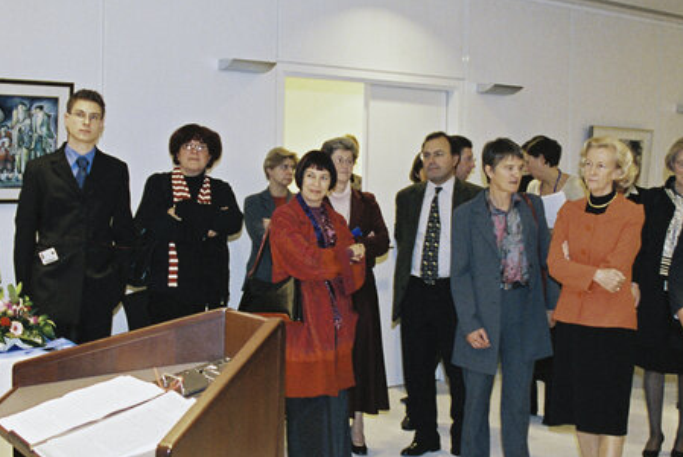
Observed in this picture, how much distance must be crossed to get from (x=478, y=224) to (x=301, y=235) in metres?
0.96

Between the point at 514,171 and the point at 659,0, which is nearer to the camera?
the point at 514,171

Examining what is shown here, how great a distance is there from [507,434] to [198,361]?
7.70 ft

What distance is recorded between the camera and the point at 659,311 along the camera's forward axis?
440 centimetres

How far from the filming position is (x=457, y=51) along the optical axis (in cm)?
668

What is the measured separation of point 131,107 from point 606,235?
10.4 ft

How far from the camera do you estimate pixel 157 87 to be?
519 cm

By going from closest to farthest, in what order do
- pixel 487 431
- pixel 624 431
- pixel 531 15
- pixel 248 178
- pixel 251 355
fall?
1. pixel 251 355
2. pixel 624 431
3. pixel 487 431
4. pixel 248 178
5. pixel 531 15

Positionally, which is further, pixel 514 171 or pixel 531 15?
pixel 531 15

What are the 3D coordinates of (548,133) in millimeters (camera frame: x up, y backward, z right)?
(888, -7319, 1928)

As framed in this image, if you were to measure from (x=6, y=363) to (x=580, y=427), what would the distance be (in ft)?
8.62

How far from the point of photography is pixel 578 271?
3.45 m

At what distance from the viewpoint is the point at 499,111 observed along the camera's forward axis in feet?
22.8

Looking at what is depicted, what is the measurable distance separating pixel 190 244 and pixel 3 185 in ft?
4.37

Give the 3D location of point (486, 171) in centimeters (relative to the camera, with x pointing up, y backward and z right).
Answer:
(30, -412, 76)

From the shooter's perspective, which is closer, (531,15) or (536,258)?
(536,258)

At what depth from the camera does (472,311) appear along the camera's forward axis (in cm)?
396

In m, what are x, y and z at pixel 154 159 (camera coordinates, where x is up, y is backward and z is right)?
(0.47, -5.18, -1.28)

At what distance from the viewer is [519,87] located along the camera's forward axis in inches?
269

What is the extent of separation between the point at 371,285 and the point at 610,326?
5.09 feet

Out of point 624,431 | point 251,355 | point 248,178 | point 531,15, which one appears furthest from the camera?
point 531,15

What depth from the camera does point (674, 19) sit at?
26.7 feet

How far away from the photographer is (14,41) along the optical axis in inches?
184
